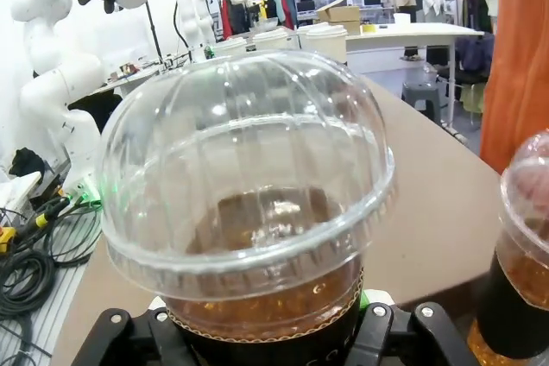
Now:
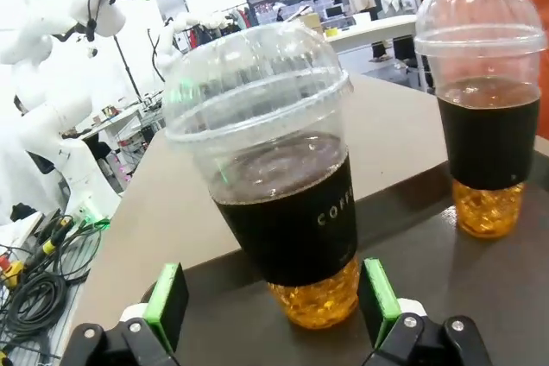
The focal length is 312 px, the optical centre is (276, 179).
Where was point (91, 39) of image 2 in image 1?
[108, 11]
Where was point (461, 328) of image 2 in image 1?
on the gripper
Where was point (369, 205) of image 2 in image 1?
hidden
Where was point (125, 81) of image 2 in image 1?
[148, 40]
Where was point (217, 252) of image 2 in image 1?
hidden
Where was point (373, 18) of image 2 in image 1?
[412, 20]
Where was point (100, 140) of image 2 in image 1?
[115, 93]
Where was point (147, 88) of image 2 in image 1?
[169, 49]
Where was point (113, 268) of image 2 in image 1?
[101, 296]
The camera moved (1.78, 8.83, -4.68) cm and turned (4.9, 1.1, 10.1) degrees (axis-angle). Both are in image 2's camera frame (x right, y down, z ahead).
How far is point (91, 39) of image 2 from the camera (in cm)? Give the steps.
In image 1: (108, 11)
Lens distortion: too large to triangulate
Estimated depth: about 59.1 cm
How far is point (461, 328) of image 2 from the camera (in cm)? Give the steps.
In image 1: it moves with the camera, so can't triangulate
Estimated depth: about 8.1 cm
